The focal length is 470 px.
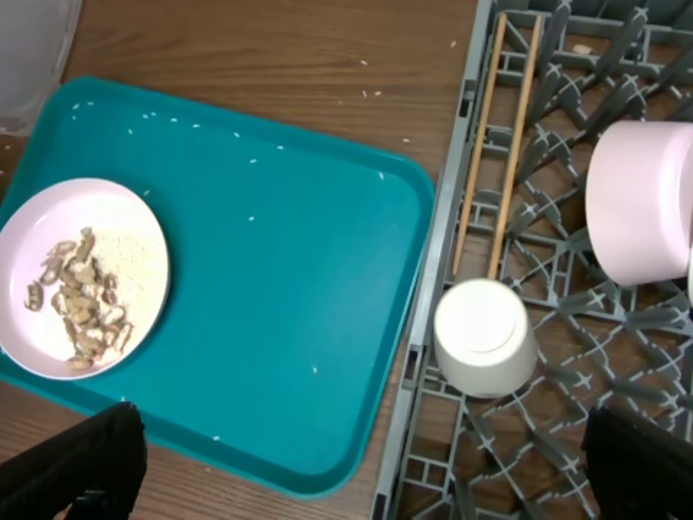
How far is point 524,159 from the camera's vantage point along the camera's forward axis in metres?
0.37

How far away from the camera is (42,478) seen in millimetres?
68

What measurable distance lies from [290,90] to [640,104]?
31.2 centimetres

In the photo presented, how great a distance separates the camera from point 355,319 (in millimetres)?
410

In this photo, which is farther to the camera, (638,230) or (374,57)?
(374,57)

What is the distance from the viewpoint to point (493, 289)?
29.1cm

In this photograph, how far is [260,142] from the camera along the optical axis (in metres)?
0.45

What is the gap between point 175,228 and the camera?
0.45m

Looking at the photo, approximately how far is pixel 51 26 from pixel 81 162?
0.464 ft

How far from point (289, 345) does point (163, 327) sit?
0.12 metres

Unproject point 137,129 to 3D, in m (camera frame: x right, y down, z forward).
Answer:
(-0.209, -0.131, 0.477)

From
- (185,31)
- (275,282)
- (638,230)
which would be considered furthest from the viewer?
(185,31)

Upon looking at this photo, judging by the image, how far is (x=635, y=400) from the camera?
35.6 cm

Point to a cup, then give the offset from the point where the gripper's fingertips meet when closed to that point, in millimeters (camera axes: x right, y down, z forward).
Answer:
(487, 335), offset (83, 12, 190)

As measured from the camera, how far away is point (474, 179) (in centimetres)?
39.4

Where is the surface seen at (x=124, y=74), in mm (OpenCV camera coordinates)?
(-231, -194, 496)

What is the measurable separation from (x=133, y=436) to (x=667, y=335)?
40.2 centimetres

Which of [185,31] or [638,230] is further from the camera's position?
[185,31]
